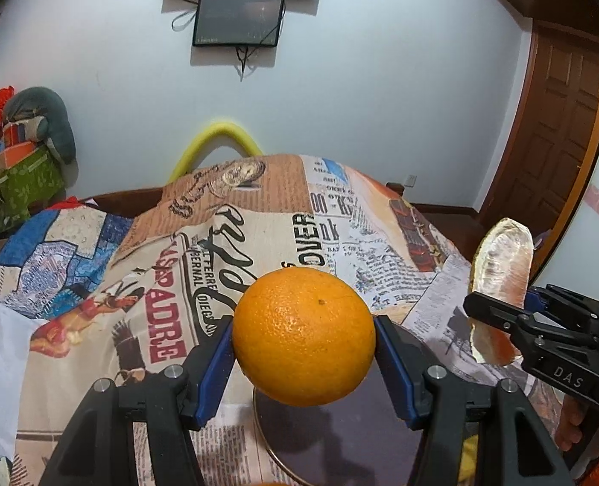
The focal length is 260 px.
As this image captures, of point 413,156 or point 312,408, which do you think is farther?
point 413,156

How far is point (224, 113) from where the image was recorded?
46.28 inches

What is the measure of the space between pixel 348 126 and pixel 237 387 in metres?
1.46

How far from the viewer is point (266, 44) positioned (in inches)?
37.24

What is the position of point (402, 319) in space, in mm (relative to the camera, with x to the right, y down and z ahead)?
(127, 93, 296)

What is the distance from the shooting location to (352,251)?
42.8 centimetres

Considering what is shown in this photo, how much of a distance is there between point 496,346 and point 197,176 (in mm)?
669

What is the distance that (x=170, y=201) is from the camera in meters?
0.52

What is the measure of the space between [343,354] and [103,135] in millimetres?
1542

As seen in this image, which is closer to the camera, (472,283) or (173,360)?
(472,283)

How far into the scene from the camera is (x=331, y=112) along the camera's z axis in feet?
4.29

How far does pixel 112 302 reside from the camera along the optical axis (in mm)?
254

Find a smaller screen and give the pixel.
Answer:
(238, 21)

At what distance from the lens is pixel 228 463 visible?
0.478 feet

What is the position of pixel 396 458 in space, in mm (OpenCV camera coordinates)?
(84, 188, 159)

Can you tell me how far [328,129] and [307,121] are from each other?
0.441ft

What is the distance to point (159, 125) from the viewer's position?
1.11 meters

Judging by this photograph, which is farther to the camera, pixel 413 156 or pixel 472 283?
pixel 413 156
